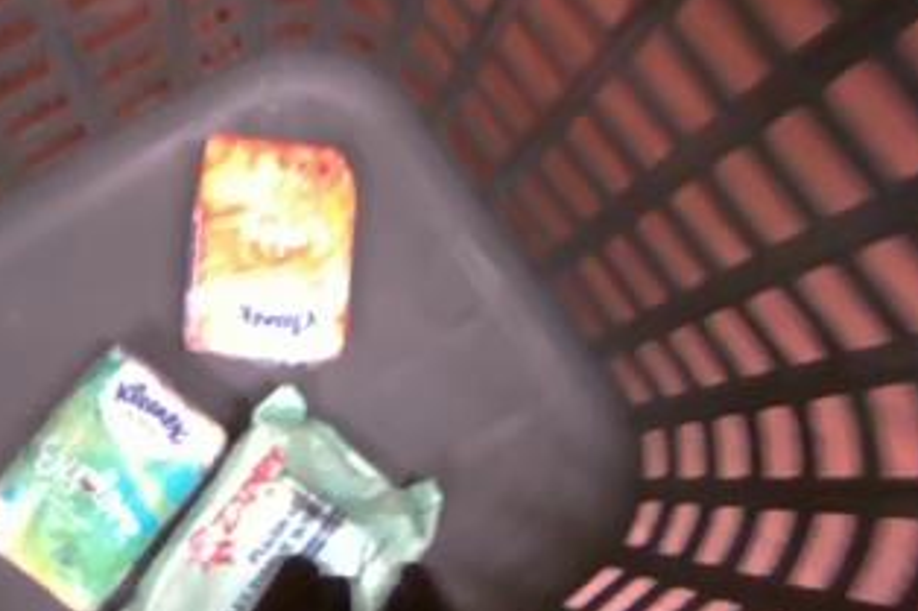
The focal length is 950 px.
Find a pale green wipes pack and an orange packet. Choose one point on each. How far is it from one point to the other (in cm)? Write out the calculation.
Pale green wipes pack: pixel (109, 469), depth ≈ 31.1 cm
Orange packet: pixel (273, 220), depth ≈ 34.6 cm
Gap in the image plane ≈ 9.7 cm
Depth gap = 34.6 - 31.1 = 3.5 cm
Straight-line distance = sqrt(gap in the image plane^2 + depth gap^2) = sqrt(9.7^2 + 3.5^2) = 10.3 cm
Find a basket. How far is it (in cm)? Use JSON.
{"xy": [793, 95], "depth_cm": 21.0}
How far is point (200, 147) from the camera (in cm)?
36.4
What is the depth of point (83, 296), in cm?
34.8
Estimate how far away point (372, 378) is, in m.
0.355
